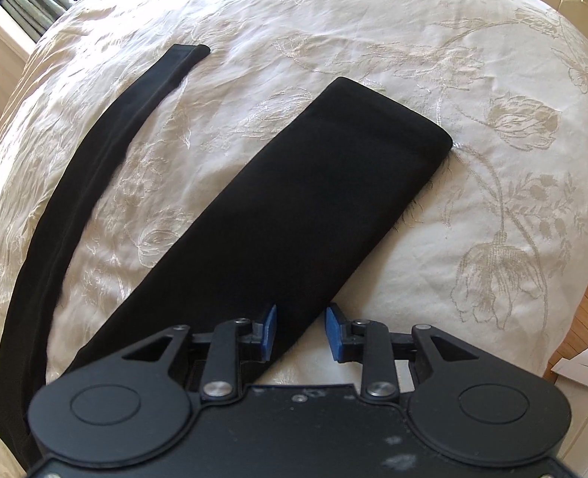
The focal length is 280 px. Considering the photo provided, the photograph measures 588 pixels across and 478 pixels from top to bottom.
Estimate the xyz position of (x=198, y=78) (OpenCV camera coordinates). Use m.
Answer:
(-0.098, -0.163, 0.237)

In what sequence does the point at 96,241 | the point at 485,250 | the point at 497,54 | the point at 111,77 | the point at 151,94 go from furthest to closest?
the point at 111,77
the point at 151,94
the point at 96,241
the point at 497,54
the point at 485,250

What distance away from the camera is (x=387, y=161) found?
0.484 feet

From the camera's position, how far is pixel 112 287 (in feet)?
0.667

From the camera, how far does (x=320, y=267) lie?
149mm

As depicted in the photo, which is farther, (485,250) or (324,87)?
(324,87)

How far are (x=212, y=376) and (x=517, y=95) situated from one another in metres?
0.235

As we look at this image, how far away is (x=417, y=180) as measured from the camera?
140 millimetres

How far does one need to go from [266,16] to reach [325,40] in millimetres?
108

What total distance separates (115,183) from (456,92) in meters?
0.301

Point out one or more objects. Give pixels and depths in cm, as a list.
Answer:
- cream embroidered bedspread [480,183]: 12.8 cm

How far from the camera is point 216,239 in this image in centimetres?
17.5

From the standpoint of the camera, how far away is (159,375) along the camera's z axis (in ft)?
0.185

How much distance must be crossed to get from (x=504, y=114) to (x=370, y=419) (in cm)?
19.1

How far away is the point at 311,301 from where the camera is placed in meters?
0.147

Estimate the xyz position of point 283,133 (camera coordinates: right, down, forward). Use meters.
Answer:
(-0.007, -0.071, 0.177)

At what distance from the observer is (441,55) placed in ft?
0.532
